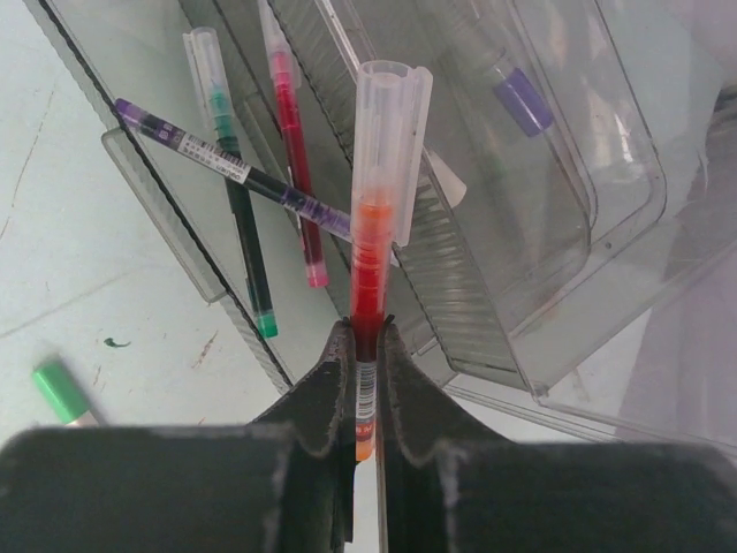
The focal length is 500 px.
What is the depth value of pixel (111, 304)?
=> 26.3 cm
Next: pixel (99, 361) or pixel (288, 320), which is closer to the camera?
=> Pixel (99, 361)
So how far away from us is pixel (114, 46) in this picture?
=> 26.9 cm
Give me the difference in range between pixel (311, 345) and pixel (303, 184), the first being farther.
=> 6.8 cm
What is the direct line distance between pixel (111, 304) and pixel (99, 361)?
=> 3.0 cm
What's the distance from my viewpoint to pixel (258, 62)?
=> 23.9 cm
Taking depth into account, what's the distance between pixel (114, 46) and pixel (258, 62)?
=> 9.3 cm
